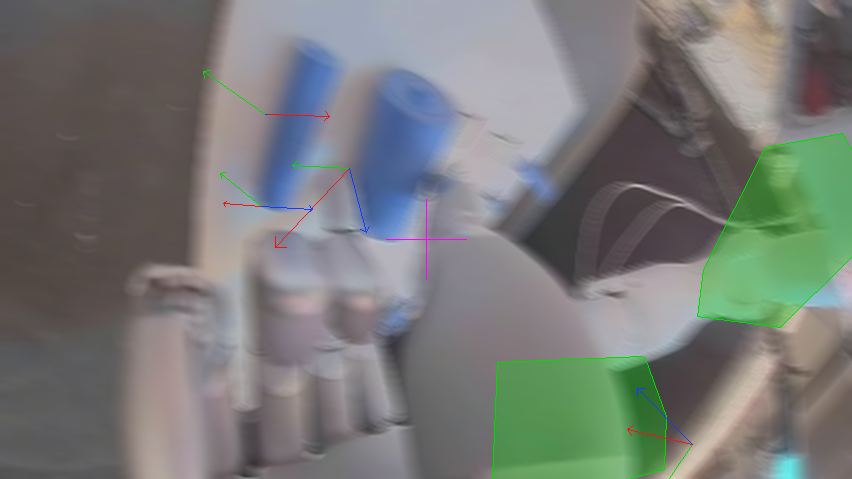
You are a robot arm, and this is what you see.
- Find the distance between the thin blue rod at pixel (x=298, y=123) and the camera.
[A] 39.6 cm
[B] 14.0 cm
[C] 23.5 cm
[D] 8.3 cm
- D
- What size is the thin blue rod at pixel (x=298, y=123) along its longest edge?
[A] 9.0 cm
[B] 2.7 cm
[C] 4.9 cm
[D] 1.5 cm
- C
